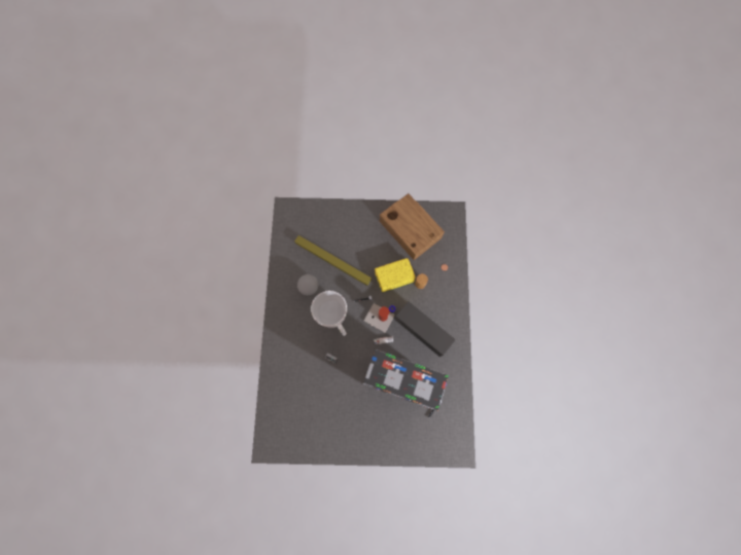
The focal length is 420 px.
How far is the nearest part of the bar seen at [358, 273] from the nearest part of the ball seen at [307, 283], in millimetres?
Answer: 59 millimetres
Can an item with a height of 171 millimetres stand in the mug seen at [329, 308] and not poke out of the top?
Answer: No
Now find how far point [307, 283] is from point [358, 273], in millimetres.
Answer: 145 millimetres
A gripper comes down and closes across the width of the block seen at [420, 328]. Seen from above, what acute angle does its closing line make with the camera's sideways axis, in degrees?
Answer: 52 degrees
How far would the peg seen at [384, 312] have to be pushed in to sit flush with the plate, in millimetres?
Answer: 69 millimetres
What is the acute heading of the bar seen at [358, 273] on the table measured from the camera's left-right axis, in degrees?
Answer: 31 degrees
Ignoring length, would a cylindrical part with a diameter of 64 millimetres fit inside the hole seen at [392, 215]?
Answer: No
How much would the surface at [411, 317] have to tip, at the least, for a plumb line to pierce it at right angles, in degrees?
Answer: 0 degrees
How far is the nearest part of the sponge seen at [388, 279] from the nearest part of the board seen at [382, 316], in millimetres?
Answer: 40 millimetres
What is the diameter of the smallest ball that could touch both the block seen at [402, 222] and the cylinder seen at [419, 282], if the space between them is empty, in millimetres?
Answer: 56 millimetres
